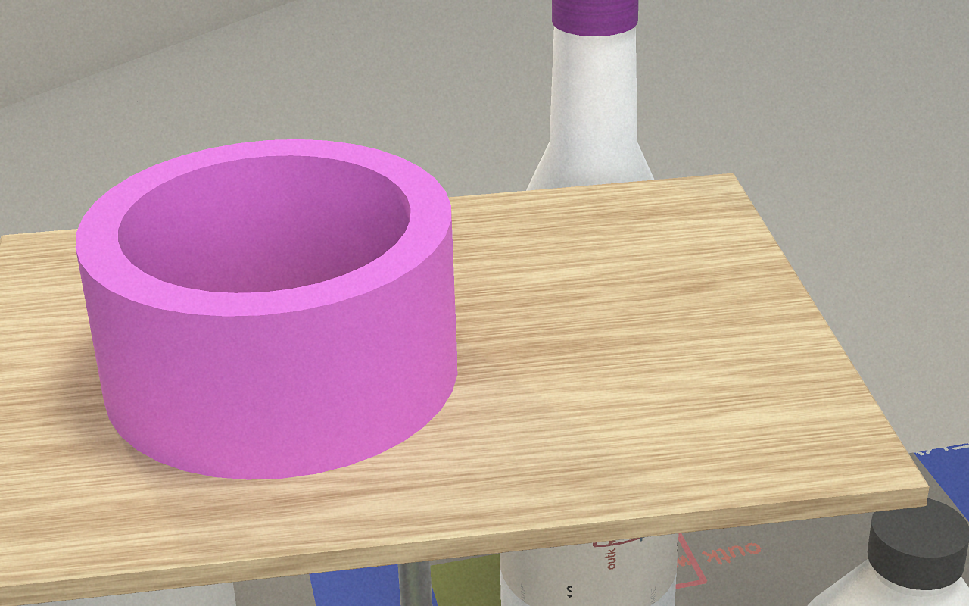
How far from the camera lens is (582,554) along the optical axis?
61.5cm

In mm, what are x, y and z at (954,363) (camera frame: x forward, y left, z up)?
(2553, -777, -99)

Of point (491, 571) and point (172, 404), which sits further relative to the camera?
point (491, 571)

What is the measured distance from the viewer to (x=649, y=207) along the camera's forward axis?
50.7cm

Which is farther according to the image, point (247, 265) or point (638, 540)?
point (638, 540)

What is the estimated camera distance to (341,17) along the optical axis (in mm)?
3996

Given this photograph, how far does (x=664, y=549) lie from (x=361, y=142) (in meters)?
2.769

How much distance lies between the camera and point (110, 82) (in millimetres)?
3663

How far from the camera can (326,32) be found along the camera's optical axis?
3907 mm

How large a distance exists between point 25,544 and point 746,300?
21.4 centimetres

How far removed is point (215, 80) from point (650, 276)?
130.11 inches

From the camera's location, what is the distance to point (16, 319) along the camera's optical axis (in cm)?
45.6

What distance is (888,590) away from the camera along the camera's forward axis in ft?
1.594

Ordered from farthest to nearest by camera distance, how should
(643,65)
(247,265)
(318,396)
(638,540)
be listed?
(643,65)
(638,540)
(247,265)
(318,396)

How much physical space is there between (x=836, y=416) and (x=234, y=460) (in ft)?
0.511

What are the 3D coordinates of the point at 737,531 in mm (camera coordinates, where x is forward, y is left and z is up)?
(741, -121, -109)

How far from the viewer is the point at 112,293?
1.226 feet

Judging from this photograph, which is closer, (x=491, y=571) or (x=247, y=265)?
(x=247, y=265)

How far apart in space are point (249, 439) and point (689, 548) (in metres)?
0.392

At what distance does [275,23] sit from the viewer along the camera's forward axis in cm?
397.5

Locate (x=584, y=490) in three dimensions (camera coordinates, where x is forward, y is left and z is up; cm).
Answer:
(38.0, -2.4, -4.6)

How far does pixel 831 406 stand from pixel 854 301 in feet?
7.828

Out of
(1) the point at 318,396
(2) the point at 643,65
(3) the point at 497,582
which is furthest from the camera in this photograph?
(2) the point at 643,65
